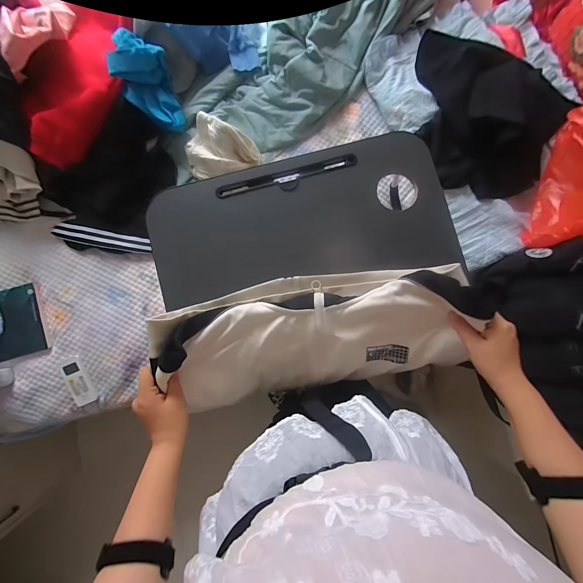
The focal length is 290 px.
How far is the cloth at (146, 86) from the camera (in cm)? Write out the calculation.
Opposite edges: (126, 28), (156, 125)
Physical size ≈ 25.7 cm
Size in the image = √((156 − 126)² + (125 − 28)²) = 102 px
Distance = focal length × physical size ÷ size in the image = 290 × 25.7 ÷ 102 = 73.1 cm
